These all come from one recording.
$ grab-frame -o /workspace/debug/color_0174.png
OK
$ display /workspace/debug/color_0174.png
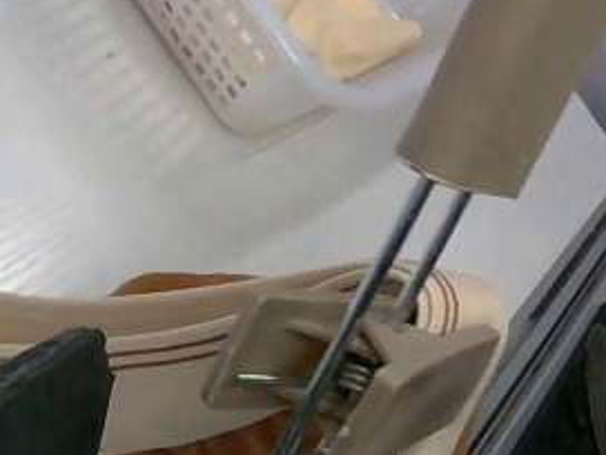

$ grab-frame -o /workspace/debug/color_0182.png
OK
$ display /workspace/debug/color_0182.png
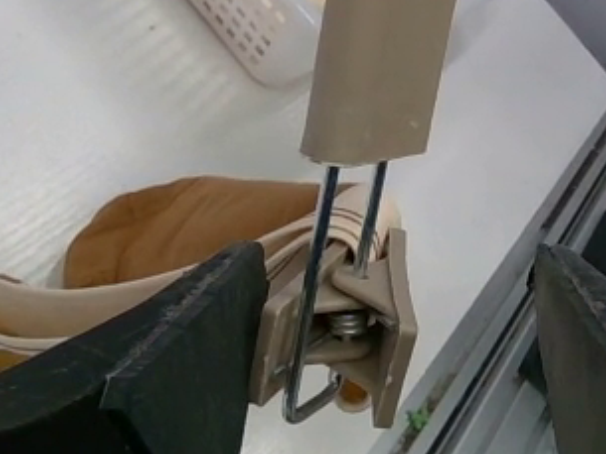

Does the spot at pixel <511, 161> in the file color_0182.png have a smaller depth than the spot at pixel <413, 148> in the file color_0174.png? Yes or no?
No
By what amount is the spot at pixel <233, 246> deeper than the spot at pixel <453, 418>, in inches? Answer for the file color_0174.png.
~11.5 inches
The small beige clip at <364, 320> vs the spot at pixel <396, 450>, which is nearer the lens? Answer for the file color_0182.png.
The small beige clip at <364, 320>
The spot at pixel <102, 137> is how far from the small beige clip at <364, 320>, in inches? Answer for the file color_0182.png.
~11.5 inches
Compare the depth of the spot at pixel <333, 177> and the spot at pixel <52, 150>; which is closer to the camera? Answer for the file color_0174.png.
The spot at pixel <52, 150>
